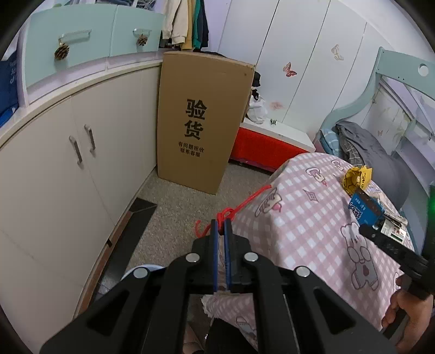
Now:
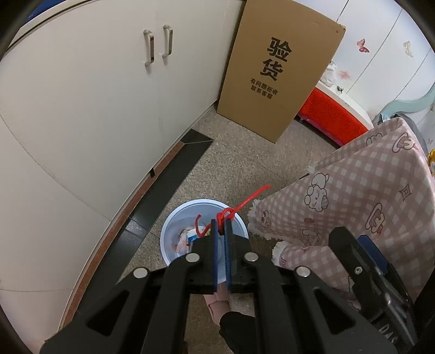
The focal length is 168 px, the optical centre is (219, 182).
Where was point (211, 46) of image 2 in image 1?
[135, 123]
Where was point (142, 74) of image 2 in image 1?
[76, 171]
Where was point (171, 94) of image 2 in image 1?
[106, 177]
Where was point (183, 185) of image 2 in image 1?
[136, 251]
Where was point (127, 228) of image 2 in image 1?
[99, 291]
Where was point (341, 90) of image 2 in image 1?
[274, 122]
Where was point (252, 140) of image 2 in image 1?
[193, 196]
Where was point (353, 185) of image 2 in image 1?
hidden
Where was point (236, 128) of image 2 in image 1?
[177, 188]
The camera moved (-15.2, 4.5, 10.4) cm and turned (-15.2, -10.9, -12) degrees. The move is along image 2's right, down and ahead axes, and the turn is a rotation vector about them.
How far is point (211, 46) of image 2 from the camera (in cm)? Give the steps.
Same point in image 1: (135, 123)
Lens distortion: too large to triangulate
Estimated depth ≈ 51.3 cm
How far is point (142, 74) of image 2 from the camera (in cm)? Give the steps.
Same point in image 1: (76, 171)
Lens distortion: too large to triangulate
Estimated depth ≈ 33.2 cm
